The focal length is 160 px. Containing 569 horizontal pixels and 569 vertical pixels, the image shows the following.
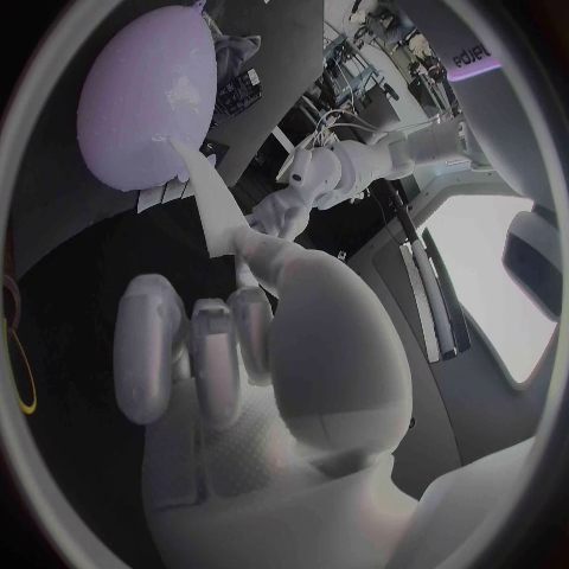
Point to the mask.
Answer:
(217, 208)

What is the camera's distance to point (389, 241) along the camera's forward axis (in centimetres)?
230.9

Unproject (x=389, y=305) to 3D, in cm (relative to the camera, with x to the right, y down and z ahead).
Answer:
(134.7, 21.5, 169.5)

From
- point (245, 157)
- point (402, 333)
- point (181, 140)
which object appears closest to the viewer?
point (181, 140)

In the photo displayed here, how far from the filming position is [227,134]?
14.91 inches

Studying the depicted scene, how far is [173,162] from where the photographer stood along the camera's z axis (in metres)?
0.125

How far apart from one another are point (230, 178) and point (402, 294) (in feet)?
6.596

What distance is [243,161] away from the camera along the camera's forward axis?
0.598 meters

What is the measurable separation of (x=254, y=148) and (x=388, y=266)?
2.283 m

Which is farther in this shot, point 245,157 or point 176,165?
point 245,157

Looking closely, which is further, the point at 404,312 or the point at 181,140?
the point at 404,312

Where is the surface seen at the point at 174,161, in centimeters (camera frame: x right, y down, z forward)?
(-10.9, -10.1, 12.5)

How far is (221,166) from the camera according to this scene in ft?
1.576

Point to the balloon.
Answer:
[148,96]

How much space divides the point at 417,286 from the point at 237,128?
27.95 inches

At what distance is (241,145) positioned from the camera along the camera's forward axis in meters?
0.485

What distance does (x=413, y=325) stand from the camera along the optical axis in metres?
1.277

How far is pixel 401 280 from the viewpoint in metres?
1.712

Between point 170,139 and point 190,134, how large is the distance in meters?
0.025
